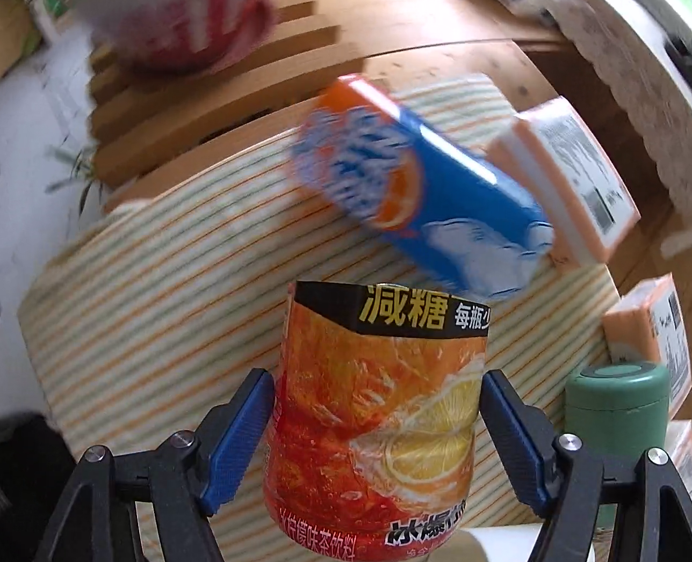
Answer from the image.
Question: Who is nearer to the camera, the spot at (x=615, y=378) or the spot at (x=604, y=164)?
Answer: the spot at (x=615, y=378)

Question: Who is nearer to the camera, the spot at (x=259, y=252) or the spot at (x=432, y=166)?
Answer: the spot at (x=432, y=166)

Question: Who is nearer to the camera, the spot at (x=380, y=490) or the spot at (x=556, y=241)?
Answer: the spot at (x=380, y=490)

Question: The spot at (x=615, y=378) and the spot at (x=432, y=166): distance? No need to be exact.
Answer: 16 cm

